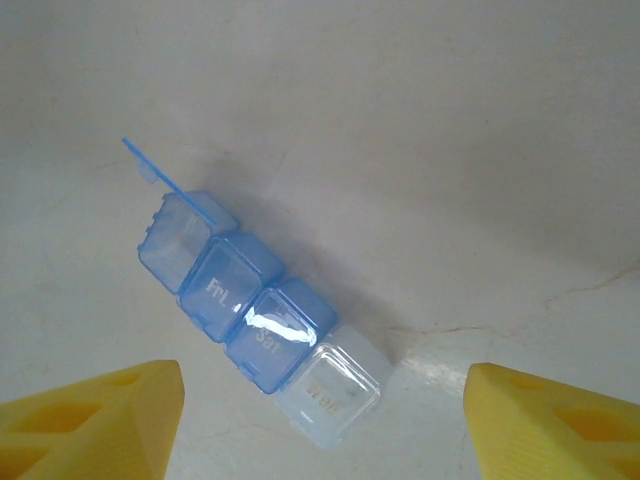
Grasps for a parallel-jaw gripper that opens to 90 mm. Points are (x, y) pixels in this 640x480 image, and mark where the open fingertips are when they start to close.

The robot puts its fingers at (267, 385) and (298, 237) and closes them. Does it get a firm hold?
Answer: Yes

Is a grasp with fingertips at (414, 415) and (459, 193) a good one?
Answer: No

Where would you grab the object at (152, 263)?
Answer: [[210, 348], [328, 241]]

